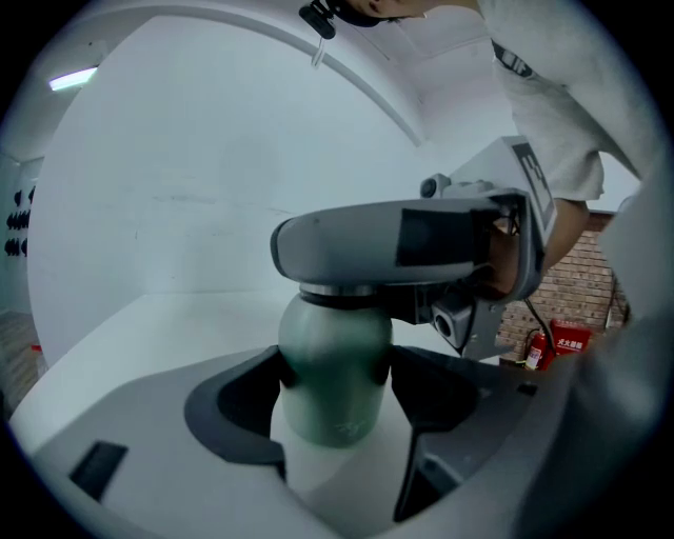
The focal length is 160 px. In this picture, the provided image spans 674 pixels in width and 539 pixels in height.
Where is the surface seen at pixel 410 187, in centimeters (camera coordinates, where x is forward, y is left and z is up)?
(118.5, -62.4, 69.8)

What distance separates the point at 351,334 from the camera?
8.3 centimetres

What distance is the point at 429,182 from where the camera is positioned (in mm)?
114

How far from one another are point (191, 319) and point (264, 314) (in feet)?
0.491

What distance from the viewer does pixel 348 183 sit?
2.425 ft

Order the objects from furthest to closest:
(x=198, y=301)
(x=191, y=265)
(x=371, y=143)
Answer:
(x=371, y=143) → (x=191, y=265) → (x=198, y=301)

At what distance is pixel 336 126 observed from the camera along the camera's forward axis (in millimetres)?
662

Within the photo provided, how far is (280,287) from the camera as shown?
56.3cm

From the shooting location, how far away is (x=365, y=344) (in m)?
0.085

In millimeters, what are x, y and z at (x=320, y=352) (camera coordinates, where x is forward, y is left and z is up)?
(83, 9, -46)

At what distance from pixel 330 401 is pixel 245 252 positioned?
509 mm

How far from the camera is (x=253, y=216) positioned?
0.483 m

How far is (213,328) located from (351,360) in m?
0.264

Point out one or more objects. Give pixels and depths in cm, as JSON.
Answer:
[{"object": "green cup", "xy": [334, 368], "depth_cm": 8.3}]

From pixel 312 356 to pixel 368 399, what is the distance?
5.4 centimetres

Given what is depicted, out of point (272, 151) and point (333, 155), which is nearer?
point (272, 151)

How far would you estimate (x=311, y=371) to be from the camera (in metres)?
0.085

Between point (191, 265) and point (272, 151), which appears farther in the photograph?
point (272, 151)
